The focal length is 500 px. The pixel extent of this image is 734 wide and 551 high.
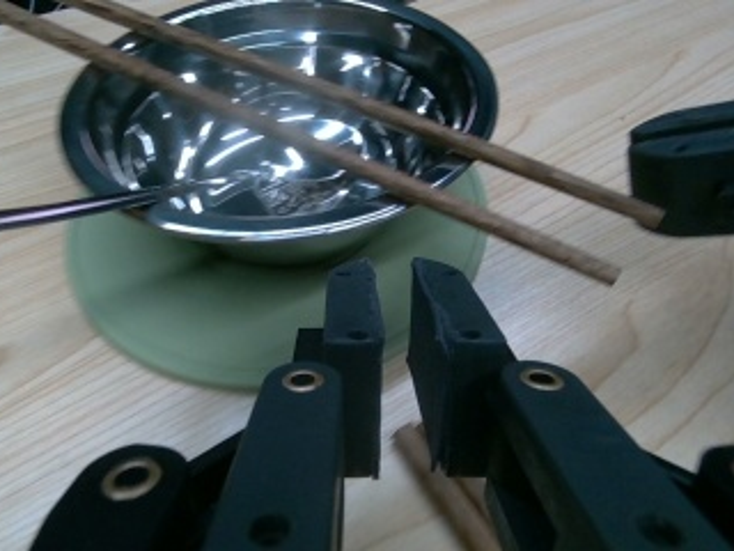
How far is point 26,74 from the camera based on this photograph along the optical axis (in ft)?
0.833

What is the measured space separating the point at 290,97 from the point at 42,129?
123mm

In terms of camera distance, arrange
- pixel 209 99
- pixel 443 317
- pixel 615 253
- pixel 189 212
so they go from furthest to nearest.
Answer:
pixel 615 253 → pixel 209 99 → pixel 189 212 → pixel 443 317

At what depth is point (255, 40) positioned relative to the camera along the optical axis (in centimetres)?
19.9

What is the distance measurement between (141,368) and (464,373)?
122mm

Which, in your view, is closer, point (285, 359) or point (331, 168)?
point (285, 359)

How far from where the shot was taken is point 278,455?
0.045 metres

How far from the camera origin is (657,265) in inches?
7.25

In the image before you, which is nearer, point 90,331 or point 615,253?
point 90,331

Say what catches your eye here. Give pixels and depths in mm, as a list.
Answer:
- green mat (200, 334): 156 mm

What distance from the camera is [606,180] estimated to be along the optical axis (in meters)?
0.212

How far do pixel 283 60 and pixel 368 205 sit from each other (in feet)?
0.354

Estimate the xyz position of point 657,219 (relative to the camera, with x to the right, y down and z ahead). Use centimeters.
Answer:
(6.9, -1.3, 12.2)

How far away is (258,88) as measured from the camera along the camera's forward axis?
201mm

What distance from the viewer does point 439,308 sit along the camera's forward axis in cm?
7.4

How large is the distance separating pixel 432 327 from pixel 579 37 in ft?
0.911

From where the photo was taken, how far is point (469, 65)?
0.168 metres

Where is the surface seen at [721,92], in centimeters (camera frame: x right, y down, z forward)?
(17.4, -9.0, 25.3)
